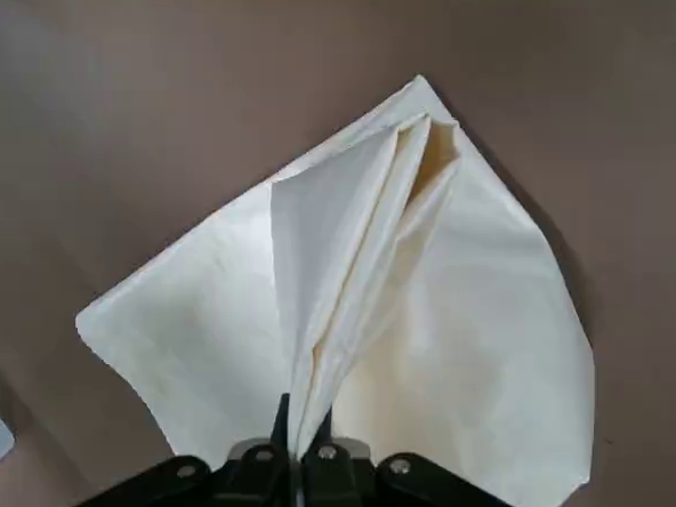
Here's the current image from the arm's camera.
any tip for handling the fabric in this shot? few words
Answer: grip firmly, lift slowly
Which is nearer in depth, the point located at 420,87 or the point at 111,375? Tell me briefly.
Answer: The point located at 420,87.
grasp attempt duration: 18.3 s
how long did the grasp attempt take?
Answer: 18.3 s
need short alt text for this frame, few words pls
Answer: Black gripper pinching white cloth
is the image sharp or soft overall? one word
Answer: soft
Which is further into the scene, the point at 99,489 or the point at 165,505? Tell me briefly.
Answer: The more distant is the point at 99,489.
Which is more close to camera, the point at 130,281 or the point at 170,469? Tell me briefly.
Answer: The point at 170,469 is nearer.
